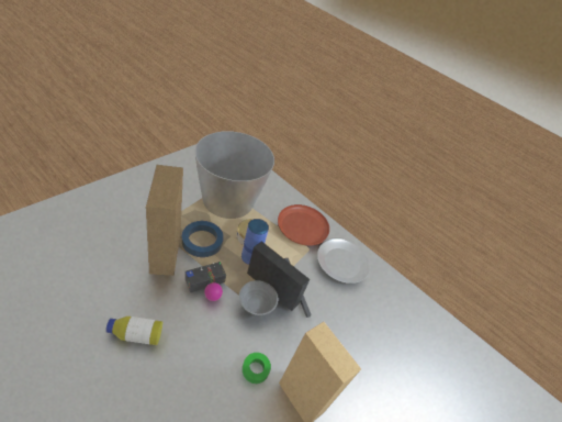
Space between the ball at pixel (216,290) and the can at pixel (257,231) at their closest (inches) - 4.4 inches
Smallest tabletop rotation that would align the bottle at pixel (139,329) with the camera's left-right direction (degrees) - 3 deg
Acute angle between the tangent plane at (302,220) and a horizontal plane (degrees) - 0 deg
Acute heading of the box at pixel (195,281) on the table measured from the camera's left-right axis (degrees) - 27 deg
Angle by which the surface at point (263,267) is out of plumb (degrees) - 0 deg
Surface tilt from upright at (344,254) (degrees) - 88 deg
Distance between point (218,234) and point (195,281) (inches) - 6.8 inches
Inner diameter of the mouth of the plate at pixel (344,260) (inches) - 6.0 inches
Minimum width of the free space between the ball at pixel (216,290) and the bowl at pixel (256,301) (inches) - 1.7 inches
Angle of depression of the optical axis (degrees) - 44 deg
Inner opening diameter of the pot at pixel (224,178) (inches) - 8.5 inches
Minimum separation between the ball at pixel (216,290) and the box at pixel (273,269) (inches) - 3.6 inches
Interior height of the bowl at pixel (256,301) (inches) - 1.2 inches
